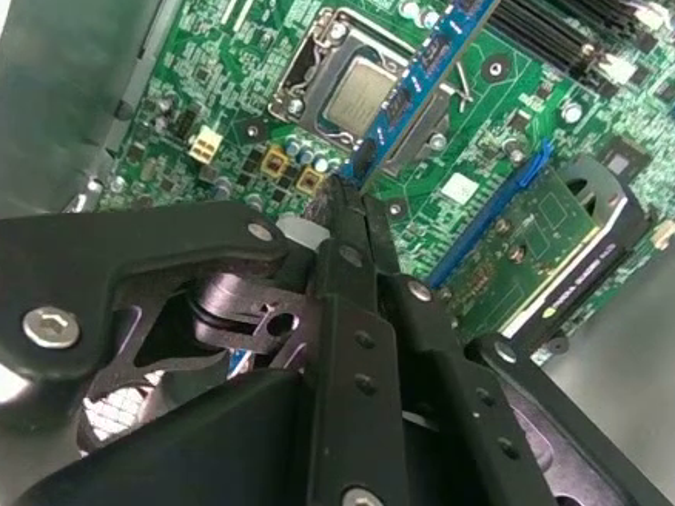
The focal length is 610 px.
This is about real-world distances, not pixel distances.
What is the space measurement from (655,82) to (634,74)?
11 mm

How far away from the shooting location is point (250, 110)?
10.55 inches

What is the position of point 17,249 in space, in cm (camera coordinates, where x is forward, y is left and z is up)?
(8.0, 4.3, 0.1)

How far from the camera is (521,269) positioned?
0.241 m

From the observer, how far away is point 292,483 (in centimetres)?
7.1

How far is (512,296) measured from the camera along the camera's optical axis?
0.239 m

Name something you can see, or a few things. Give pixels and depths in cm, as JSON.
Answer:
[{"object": "processor socket", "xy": [356, 94], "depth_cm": 25.8}, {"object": "expansion card", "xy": [564, 224], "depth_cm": 23.1}]

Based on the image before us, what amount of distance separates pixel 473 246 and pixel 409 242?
0.105ft

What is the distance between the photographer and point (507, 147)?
0.901 ft

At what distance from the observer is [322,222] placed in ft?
0.501

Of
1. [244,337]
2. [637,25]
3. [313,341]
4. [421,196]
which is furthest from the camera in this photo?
[421,196]

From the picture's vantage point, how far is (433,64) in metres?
0.181

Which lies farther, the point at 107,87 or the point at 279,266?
the point at 107,87

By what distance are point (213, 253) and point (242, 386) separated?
27mm

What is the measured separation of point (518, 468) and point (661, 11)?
202mm

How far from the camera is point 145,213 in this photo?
0.103 meters

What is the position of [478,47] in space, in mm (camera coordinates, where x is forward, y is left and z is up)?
(254, -58, 84)

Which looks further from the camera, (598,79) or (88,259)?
(598,79)
